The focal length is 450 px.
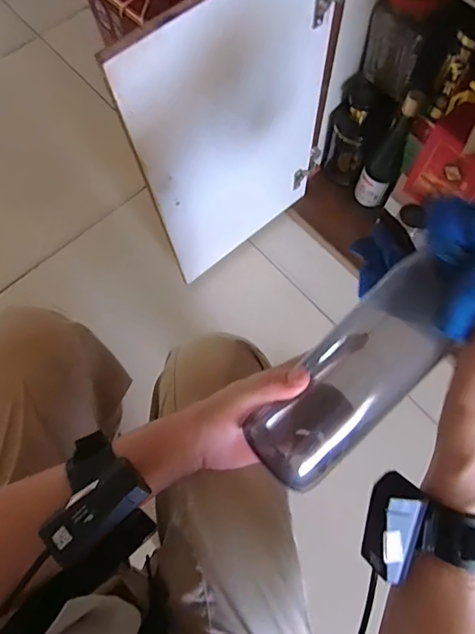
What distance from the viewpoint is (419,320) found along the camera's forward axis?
32.3 centimetres

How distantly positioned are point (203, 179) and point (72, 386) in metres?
0.43

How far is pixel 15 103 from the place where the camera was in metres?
1.37

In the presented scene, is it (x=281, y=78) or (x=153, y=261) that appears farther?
(x=153, y=261)

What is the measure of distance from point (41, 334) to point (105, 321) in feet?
2.44

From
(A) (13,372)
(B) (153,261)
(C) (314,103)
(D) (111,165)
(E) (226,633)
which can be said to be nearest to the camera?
(E) (226,633)

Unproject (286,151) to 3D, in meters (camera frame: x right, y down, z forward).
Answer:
(0.092, -0.311, 0.824)

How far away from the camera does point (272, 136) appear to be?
0.76 metres

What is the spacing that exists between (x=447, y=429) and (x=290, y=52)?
55.5 cm

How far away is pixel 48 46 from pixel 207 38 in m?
1.06

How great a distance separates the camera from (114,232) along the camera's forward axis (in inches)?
43.60

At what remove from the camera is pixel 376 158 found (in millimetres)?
915

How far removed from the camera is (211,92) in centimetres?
58.9

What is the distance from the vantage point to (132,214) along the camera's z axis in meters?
1.10

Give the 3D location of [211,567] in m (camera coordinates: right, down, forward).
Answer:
(-0.022, 0.214, 0.387)

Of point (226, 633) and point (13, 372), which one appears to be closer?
point (226, 633)

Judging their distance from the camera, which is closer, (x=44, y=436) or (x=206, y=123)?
(x=44, y=436)

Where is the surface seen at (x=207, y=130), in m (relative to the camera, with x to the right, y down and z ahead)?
(-0.043, -0.272, 0.643)

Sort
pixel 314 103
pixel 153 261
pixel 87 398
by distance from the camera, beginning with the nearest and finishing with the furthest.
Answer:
pixel 87 398
pixel 314 103
pixel 153 261

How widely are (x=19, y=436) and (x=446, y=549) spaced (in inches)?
14.29

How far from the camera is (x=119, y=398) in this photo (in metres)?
0.53

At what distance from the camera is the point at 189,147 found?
64.3 centimetres

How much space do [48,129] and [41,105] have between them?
0.08 meters
